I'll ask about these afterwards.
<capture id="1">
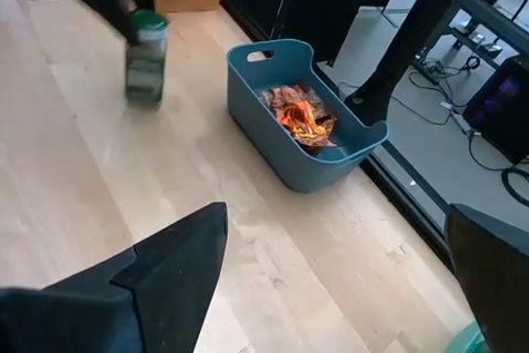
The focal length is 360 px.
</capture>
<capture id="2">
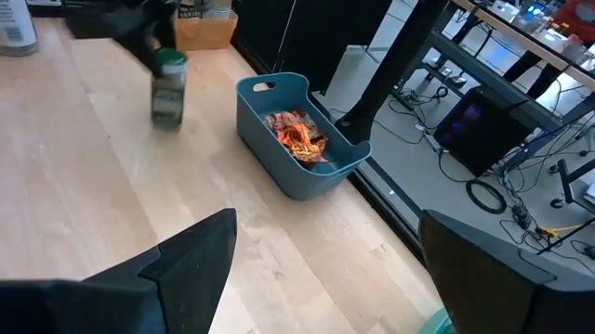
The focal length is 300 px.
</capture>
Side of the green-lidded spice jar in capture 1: left.
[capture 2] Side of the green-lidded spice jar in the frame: left.
